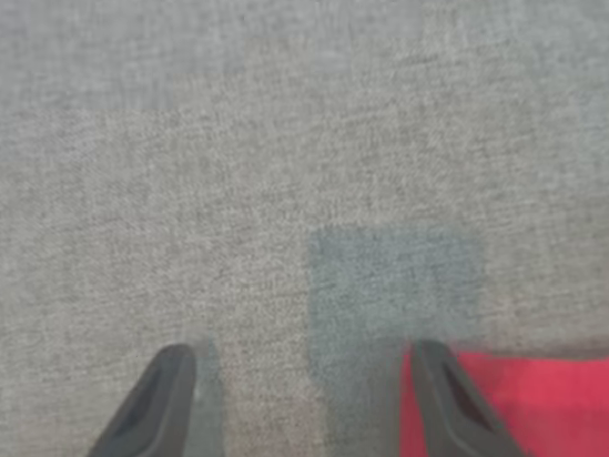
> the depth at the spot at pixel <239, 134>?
Measured from the camera, the spot at pixel <239, 134> is 123 millimeters away.
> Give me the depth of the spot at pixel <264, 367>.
The range from the camera to the spot at pixel <264, 367> is 111 millimeters.
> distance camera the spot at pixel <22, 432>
The depth at the spot at pixel <22, 432> is 113 millimeters.
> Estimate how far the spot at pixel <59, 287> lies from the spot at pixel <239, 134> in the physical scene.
The real-world distance between the spot at pixel <239, 134> and the spot at pixel <59, 287> is approximately 52 millimeters.
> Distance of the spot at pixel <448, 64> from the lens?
The distance between the camera and the spot at pixel <448, 64> comes out to 123 millimeters.
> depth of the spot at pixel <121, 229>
The camera sees the spot at pixel <121, 229> at a depth of 121 millimeters.
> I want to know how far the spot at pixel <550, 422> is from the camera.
From the lens, the spot at pixel <550, 422> is about 102 millimeters away.
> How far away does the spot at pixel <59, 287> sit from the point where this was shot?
The estimated depth of the spot at pixel <59, 287> from the camera is 119 millimeters.
